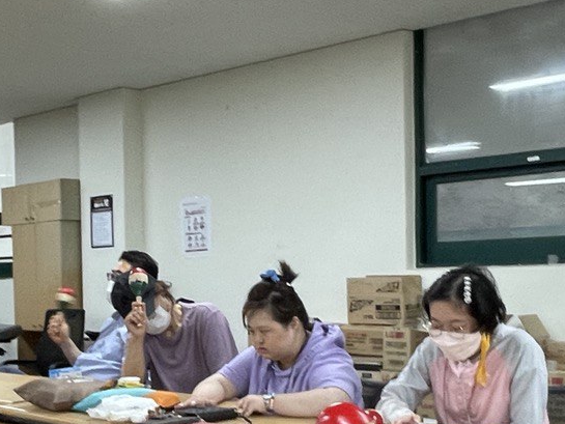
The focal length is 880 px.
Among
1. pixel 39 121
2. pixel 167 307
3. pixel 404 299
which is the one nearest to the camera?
pixel 167 307

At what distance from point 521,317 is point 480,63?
1459 mm

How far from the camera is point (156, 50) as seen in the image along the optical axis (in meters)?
5.51

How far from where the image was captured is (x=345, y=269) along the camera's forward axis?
5.44 m

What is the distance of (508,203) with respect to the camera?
16.7 feet

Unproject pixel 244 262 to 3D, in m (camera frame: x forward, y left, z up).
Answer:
(5.95, 0.26, -0.35)

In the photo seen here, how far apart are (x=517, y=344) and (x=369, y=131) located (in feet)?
9.05

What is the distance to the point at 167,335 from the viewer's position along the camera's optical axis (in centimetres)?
363

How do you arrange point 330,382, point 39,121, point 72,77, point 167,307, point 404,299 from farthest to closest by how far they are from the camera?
point 39,121
point 72,77
point 404,299
point 167,307
point 330,382

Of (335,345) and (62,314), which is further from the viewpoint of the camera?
(62,314)

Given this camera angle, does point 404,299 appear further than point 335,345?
Yes

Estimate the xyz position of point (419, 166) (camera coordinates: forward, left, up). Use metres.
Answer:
(5.30, -0.78, 0.25)

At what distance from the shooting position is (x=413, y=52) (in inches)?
210

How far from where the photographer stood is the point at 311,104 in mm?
5656

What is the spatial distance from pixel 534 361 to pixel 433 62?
2.88m

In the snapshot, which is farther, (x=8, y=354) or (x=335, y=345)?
(x=8, y=354)

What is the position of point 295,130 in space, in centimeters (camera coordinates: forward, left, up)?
(572, -7, 51)

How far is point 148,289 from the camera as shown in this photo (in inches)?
138

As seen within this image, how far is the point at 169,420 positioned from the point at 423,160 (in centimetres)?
309

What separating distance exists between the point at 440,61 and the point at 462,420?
2.88 m

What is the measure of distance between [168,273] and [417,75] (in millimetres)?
2287

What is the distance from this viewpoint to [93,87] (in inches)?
255

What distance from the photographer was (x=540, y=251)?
16.2 ft
